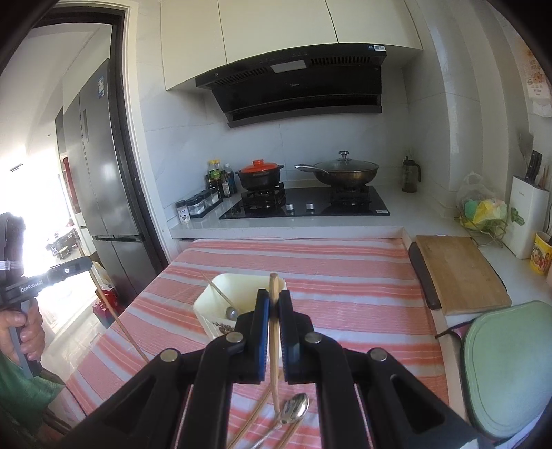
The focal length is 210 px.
Ranking the spot at pixel (145, 192) and the spot at pixel (294, 58) by depth, the farther comes out as the spot at pixel (145, 192).
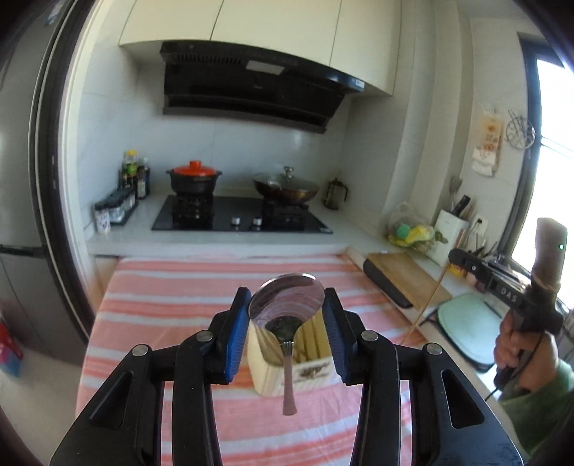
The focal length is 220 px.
Ranking the spot at pixel (355, 69) and the spot at pixel (422, 167) by depth, the farther comes out as the spot at pixel (422, 167).
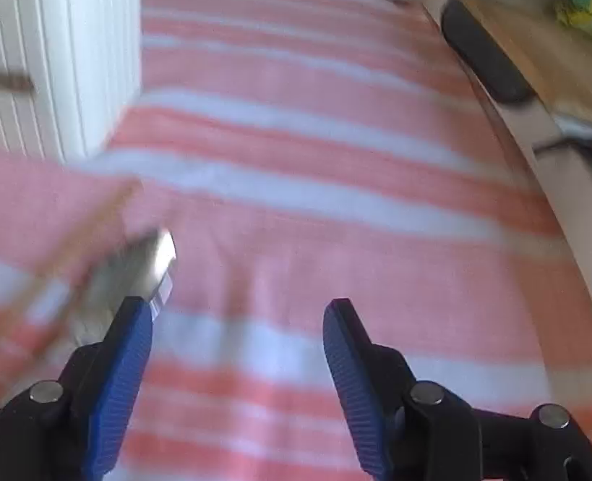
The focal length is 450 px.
Ranking the spot at pixel (272, 351) and the spot at pixel (246, 3) by depth, the farther comes out as the spot at pixel (246, 3).
